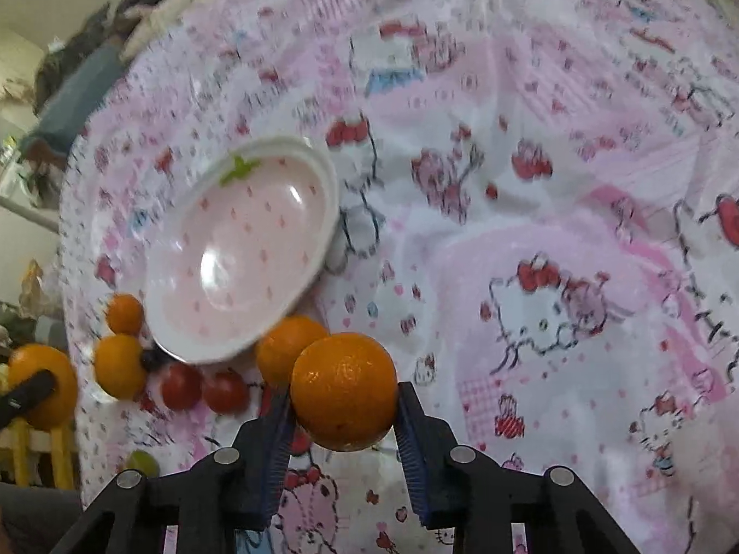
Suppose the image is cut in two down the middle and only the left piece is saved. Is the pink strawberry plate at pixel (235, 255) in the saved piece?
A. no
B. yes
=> B
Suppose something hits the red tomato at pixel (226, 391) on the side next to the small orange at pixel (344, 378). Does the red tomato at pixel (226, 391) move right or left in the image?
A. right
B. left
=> B
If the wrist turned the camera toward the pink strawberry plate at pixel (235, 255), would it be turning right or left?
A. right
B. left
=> B
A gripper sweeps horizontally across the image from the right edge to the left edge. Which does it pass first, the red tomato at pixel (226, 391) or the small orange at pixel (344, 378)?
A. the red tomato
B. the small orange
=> B
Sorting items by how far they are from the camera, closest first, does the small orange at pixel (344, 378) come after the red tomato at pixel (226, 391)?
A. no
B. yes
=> A
